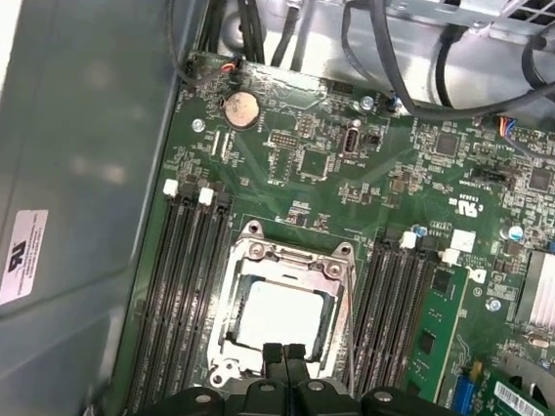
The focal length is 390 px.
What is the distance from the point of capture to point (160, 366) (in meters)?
0.23

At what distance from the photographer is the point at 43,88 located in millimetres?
107

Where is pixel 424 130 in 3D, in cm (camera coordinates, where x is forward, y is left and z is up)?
(23.2, -8.7, 4.6)

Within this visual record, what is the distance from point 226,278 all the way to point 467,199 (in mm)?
150

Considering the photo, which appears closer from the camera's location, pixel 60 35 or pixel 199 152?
pixel 60 35

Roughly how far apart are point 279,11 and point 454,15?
4.94 inches

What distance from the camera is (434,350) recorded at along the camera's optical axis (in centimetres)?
20.6

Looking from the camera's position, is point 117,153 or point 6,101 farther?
point 117,153

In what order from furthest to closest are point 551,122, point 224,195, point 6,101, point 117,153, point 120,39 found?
1. point 551,122
2. point 224,195
3. point 117,153
4. point 120,39
5. point 6,101

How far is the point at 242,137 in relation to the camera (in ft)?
0.76

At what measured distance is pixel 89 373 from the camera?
20.7 cm

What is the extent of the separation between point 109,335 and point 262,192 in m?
0.12

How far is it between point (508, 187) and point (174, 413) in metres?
0.22

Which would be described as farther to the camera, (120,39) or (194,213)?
(194,213)

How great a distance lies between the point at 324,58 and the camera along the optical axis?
0.806 ft

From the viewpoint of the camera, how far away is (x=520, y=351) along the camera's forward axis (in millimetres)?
232

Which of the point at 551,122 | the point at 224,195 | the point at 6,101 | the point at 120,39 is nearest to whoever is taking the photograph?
the point at 6,101

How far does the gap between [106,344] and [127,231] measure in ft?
0.24

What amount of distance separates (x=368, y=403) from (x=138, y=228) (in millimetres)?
163

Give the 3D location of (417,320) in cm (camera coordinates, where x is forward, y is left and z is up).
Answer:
(22.5, -8.1, -6.5)

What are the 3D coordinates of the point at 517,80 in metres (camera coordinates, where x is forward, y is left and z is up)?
(0.246, -0.149, 0.079)

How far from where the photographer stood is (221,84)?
231 mm

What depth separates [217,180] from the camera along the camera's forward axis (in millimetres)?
231
